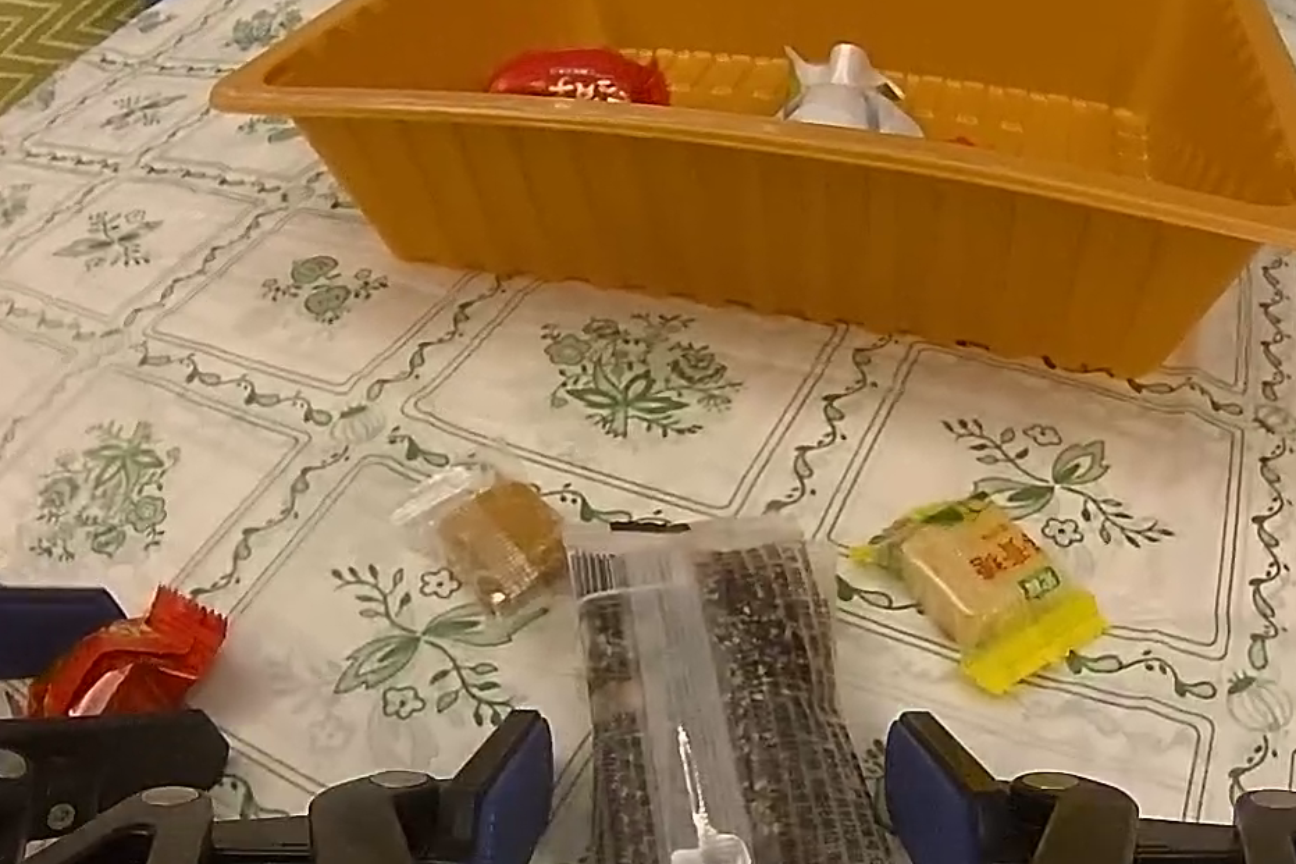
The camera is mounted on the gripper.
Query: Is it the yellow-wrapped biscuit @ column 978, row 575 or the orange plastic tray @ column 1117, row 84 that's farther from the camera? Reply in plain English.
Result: Comparing the yellow-wrapped biscuit @ column 978, row 575 with the orange plastic tray @ column 1117, row 84, the object at greater depth is the orange plastic tray.
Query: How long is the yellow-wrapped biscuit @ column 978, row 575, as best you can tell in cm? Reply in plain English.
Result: Physically, the yellow-wrapped biscuit @ column 978, row 575 is about 3.8 cm in length.
